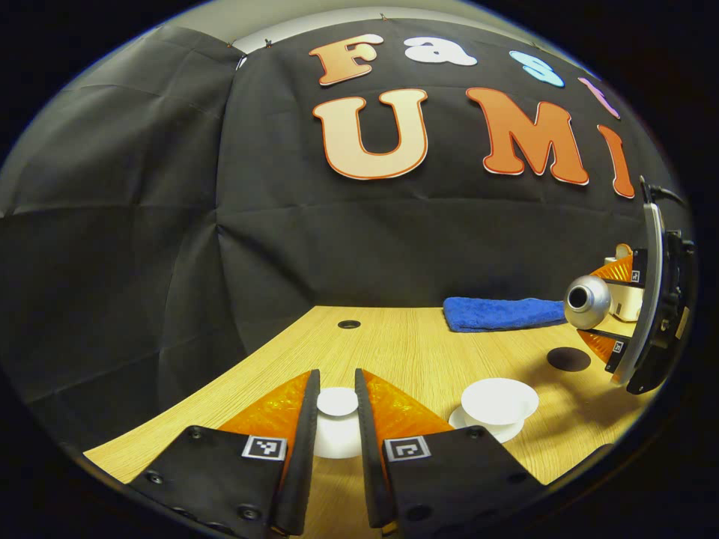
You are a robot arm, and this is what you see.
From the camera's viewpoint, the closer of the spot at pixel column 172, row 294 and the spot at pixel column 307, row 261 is the spot at pixel column 172, row 294.
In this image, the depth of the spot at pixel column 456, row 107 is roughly 467 millimetres.
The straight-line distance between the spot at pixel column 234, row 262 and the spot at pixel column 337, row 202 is 363 millimetres.
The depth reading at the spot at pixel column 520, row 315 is 485 millimetres.
